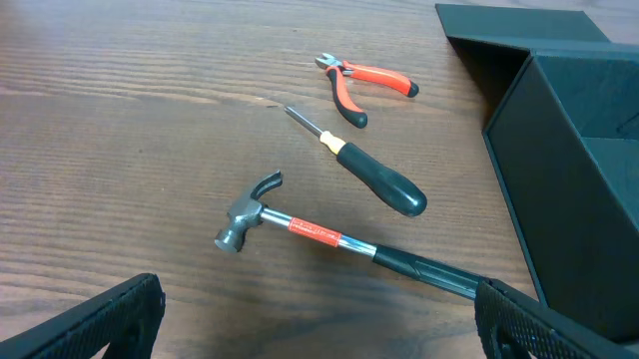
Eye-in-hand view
[request] If the picture were rotated 270 degrees clockwise, would the screwdriver at [389, 184] appear above or below the hammer at [250, 213]?
[reply] above
[request] Is it false that the hammer at [250, 213] is closer to the camera than the pliers at [340, 69]?
[reply] no
[request] Which side of the screwdriver at [389, 184] do I put my fingers on to slide it farther from the gripper, left or right, in the camera view?
[reply] left
[request] Lowering the maximum range of a depth filter until one of the hammer at [250, 213] or the pliers at [340, 69] is dropped, which goes first?
[reply] the pliers
[request] Splitting the photo into two halves along a vertical line through the gripper, is the hammer at [250, 213] missing from the right or left part?
[reply] right
